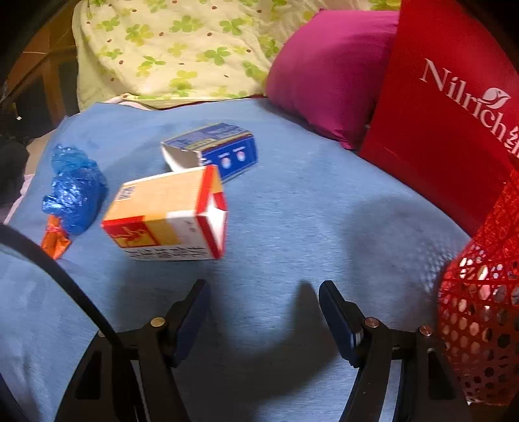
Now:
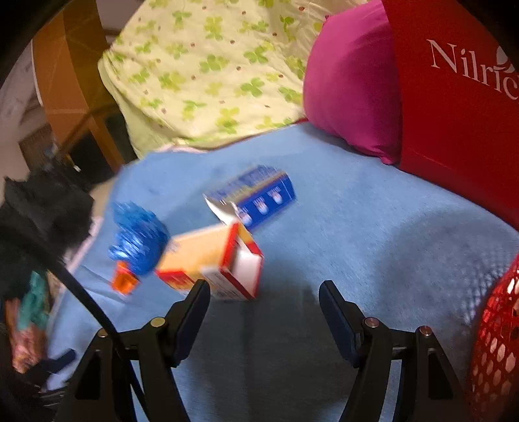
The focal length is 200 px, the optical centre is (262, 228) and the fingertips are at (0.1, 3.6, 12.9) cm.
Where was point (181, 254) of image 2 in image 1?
[137, 200]
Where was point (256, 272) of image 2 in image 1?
[222, 228]
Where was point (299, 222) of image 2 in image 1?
[262, 183]
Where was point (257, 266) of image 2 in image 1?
[222, 221]
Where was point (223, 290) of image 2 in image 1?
[188, 246]
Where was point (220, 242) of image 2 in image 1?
[192, 185]
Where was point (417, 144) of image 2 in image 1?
[382, 137]
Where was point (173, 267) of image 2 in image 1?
[128, 215]
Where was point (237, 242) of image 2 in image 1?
[210, 189]
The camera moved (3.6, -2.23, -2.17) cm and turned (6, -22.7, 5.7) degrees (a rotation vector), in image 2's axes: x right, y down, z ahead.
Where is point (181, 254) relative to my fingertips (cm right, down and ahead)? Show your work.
Match in image 1: (137, 200)
Lens distortion: too large to triangulate
Depth ≈ 16.2 cm
Right of the camera ≈ -7.1 cm
Down from the camera ≈ 2.3 cm
Offset = (right, down, depth) − fingertips = (-7.1, 2.3, 16.2) − (0.1, 3.6, 12.9) = (-7.2, -1.3, 3.3) cm
Between the fingers? no
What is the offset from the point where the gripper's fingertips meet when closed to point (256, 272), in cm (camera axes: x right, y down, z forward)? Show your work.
Match in image 1: (222, 228)
Lens distortion: small
With the camera's turn undone = (222, 228) rotated by (-6, 22.7, -5.7) degrees = (304, 249)
Disparity in x = 304 − 256 = 48 px
Pixels from centre = 304 − 262 = 42 px
Depth = (focal length × move right − pixels from centre × move ahead) / disparity = (200 × 3.6 − 42 × (-2.17)) / 48 = (720 − (-91.14)) / 48 = 811.14 / 48 = 16.9 cm
Right of the camera = (x − centre x) × depth / focal length = (256 − 262) × 16.9 / 200 = -0.5 cm
Down from the camera = (y − centre y) × depth / focal length = (272 − 228) × 16.9 / 200 = 3.7 cm
Offset = (right, down, depth) − fingertips = (-0.5, 3.7, 16.9) − (0.1, 3.6, 12.9) = (-0.6, 0.1, 4.0) cm
Between the fingers? no
